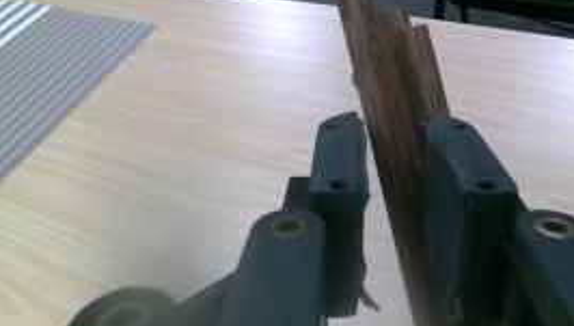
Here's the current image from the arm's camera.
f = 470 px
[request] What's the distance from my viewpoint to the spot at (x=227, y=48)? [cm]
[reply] 44.0 cm
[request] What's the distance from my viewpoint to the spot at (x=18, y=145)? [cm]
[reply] 41.4 cm
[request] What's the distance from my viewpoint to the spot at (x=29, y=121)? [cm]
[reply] 42.9 cm
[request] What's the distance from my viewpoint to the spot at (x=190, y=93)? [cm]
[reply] 41.1 cm
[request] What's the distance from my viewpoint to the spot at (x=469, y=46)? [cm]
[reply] 37.8 cm
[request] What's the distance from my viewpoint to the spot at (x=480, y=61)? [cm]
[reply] 36.5 cm
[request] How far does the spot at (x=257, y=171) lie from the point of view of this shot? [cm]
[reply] 34.4 cm
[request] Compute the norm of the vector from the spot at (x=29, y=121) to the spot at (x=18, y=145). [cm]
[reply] 2.6 cm
